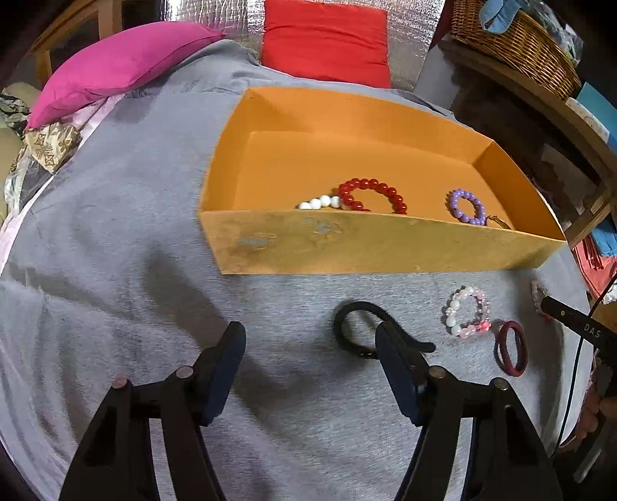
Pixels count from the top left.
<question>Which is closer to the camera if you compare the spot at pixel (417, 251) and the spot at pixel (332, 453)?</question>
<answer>spot at pixel (332, 453)</answer>
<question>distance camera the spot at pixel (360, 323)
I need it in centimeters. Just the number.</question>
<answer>14.7</answer>
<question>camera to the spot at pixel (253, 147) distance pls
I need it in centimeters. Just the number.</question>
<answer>23.1</answer>
